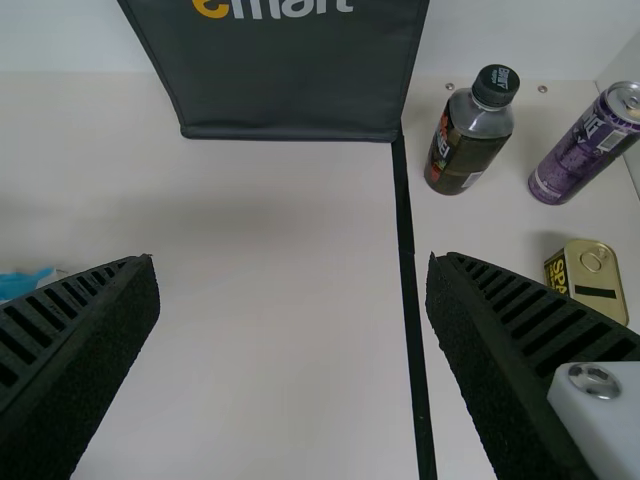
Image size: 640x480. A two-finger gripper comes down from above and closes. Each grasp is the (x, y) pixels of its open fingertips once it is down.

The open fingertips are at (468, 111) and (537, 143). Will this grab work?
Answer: No

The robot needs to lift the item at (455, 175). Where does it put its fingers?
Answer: [[450, 91], [517, 123]]

